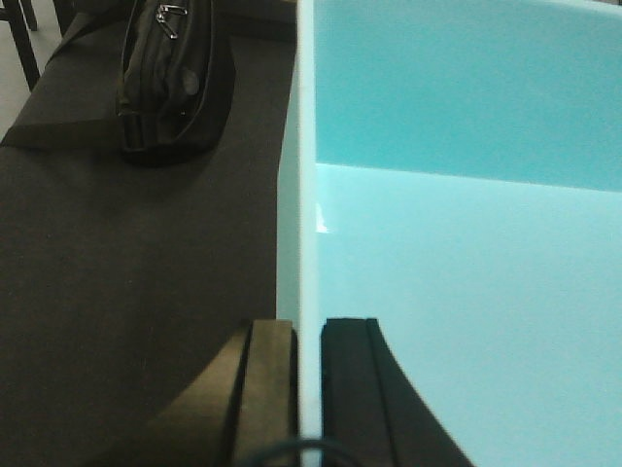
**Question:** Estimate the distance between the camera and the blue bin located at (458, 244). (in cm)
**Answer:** 24.0

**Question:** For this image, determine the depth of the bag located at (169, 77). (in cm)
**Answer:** 58.6

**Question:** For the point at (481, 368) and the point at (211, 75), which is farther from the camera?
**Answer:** point at (211, 75)

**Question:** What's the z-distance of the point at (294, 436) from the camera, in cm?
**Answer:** 8.1

